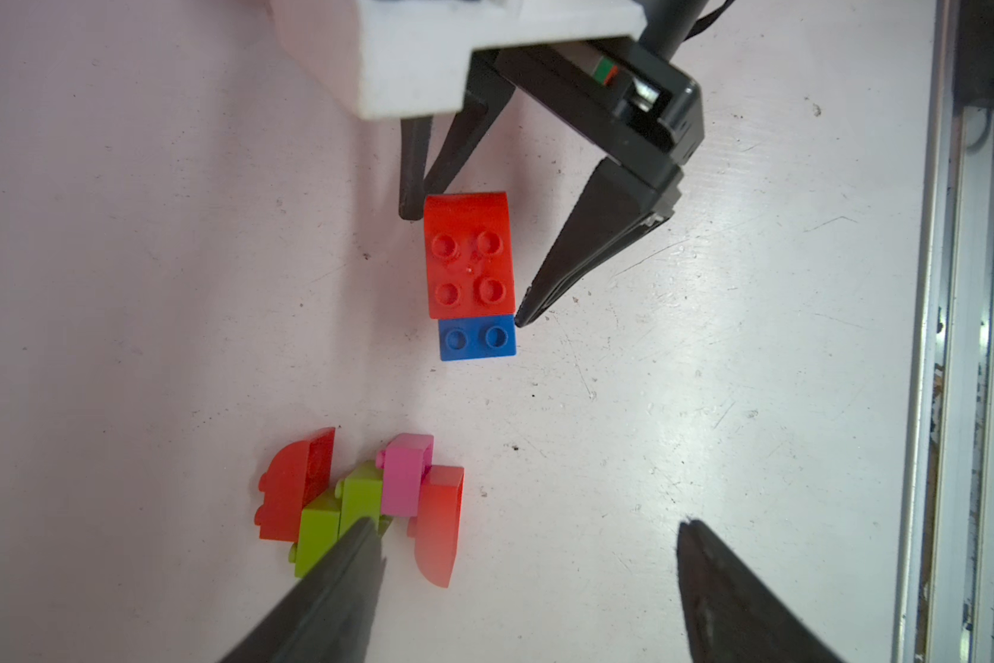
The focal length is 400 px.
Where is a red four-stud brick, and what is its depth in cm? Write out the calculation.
Location: (470, 255)
Opposite edges: (426, 259), (511, 253)
Size in the image = sqrt((511 - 426)^2 + (259 - 253)^2) = 85 px
Actual size ≈ 3.6 cm
Distance = focal length * actual size / size in the image = 400 * 3.6 / 85 = 16.9 cm
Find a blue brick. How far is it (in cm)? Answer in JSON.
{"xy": [476, 342], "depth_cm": 17.3}
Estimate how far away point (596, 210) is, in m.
0.14
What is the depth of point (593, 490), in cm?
24.0
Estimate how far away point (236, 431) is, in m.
0.23
